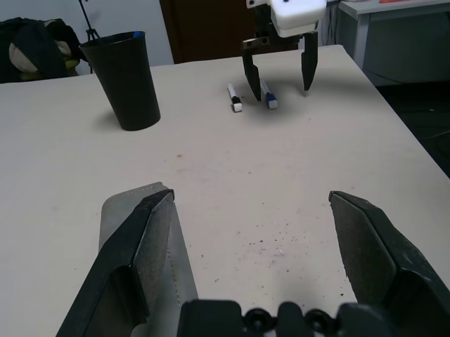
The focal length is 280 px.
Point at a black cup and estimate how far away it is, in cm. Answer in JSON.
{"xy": [116, 56], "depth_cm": 31.9}
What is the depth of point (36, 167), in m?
0.34
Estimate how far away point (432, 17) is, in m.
1.56
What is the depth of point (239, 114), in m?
0.38
